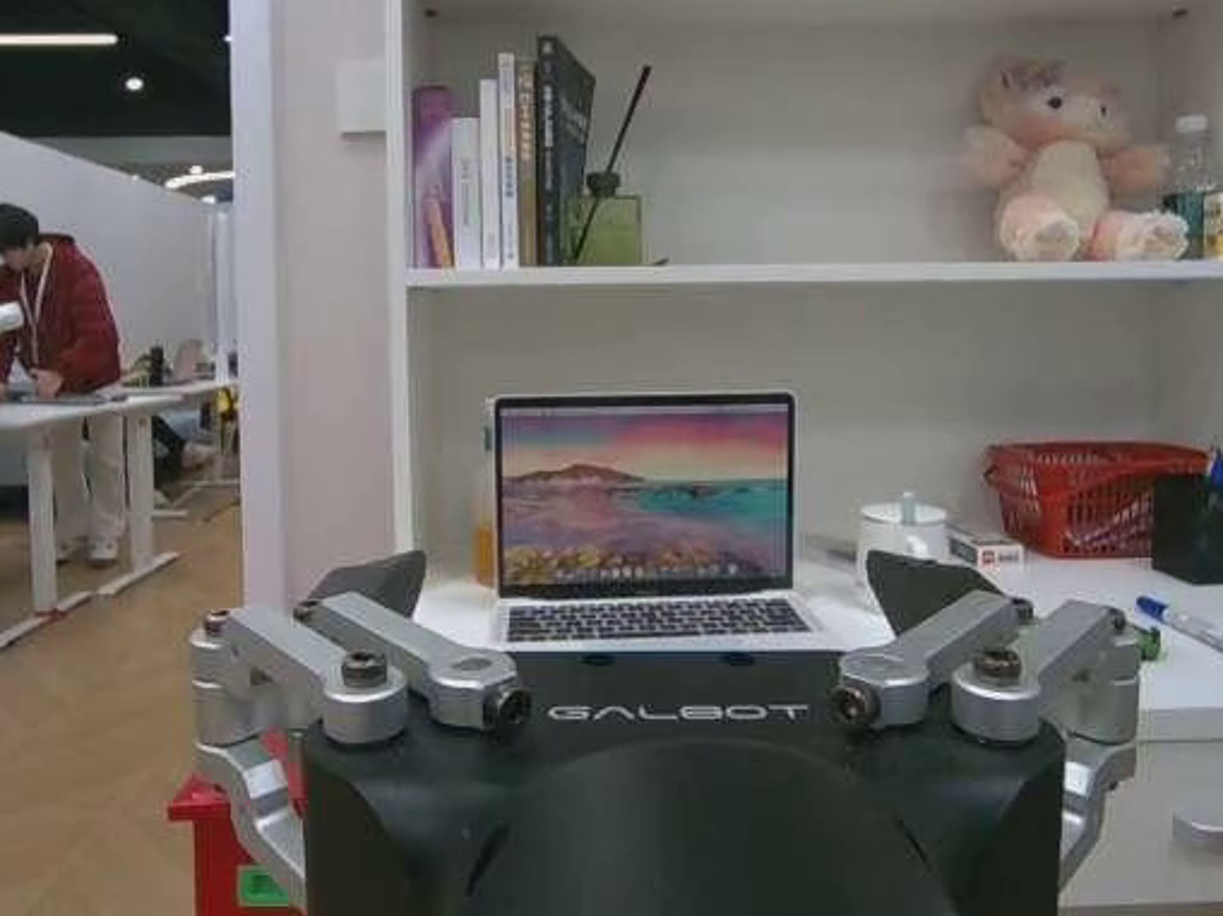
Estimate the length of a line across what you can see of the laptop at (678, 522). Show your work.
Real size: about 29.5 cm
Edge pixels: (498, 526), (791, 521)
Apparent size = sqrt((791 - 498)^2 + (526 - 521)^2) = 293 px
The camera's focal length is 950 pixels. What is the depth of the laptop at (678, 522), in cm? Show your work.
Distance = focal length * real size / apparent size = 950 * 29.5 / 293 = 95.6 cm
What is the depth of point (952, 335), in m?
1.27
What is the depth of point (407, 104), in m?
1.01
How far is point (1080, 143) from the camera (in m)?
1.15
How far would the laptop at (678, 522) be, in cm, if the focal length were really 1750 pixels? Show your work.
Distance = focal length * real size / apparent size = 1750 * 29.5 / 293 = 176.2 cm
